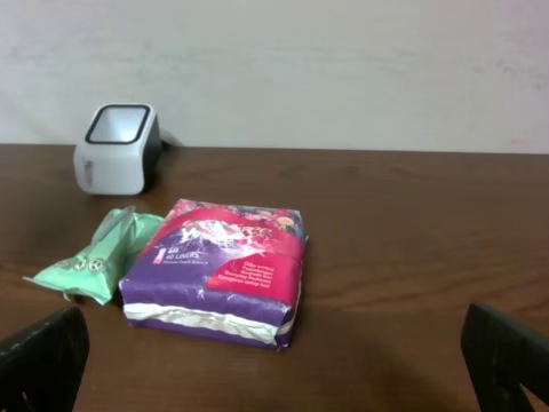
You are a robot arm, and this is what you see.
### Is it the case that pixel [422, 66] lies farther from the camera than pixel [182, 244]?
Yes.

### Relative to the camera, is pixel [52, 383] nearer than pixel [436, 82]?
Yes.

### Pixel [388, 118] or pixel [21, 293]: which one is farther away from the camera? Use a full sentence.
As for pixel [388, 118] and pixel [21, 293], the farther away is pixel [388, 118].

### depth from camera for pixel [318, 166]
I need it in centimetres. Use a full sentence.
In camera coordinates, pixel [318, 166] has a depth of 54.7 cm.

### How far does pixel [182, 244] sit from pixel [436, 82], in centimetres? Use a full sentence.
The straight-line distance between pixel [436, 82] and pixel [182, 244] is 45.1 cm.

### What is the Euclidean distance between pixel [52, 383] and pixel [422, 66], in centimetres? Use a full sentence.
The vector from pixel [52, 383] to pixel [422, 66] has a length of 57.4 cm.

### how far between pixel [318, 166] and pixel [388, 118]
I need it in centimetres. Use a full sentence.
A straight line from pixel [318, 166] to pixel [388, 118] would be 13.7 cm long.

